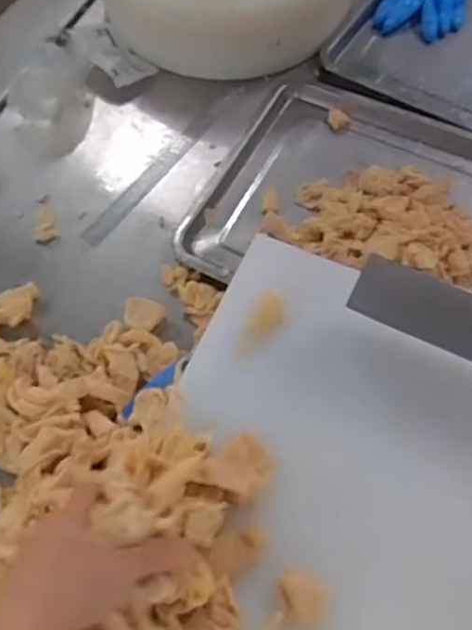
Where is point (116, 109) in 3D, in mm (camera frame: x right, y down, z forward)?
(-174, -299, 821)

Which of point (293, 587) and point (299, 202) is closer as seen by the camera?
point (293, 587)

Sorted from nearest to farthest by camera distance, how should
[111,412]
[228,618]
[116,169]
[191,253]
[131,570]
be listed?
1. [131,570]
2. [228,618]
3. [111,412]
4. [191,253]
5. [116,169]

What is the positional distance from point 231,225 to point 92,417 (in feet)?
0.97

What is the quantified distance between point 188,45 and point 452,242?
1.496 ft

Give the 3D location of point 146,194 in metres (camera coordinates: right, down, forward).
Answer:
(-0.121, -0.162, 0.769)

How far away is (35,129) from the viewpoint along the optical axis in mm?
808

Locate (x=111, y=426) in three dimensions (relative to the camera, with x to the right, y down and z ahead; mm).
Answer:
(-114, 100, 546)

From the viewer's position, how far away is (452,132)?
787 millimetres

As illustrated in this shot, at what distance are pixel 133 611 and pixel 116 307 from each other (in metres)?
0.36

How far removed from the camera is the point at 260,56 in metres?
0.83

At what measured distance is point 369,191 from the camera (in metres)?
0.74

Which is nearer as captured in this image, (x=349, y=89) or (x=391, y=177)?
(x=391, y=177)

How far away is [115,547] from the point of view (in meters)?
0.40

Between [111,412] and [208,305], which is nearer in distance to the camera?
[111,412]

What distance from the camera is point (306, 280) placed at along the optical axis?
0.57 meters

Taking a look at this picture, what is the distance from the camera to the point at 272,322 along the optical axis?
0.57 m

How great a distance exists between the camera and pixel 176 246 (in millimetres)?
703

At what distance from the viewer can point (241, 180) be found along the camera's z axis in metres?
0.76

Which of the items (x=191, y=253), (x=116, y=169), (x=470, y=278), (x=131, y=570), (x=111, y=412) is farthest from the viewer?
(x=116, y=169)

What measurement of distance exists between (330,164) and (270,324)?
329 mm

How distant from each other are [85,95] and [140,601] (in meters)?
0.69

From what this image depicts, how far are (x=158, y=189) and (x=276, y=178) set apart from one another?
16.0cm
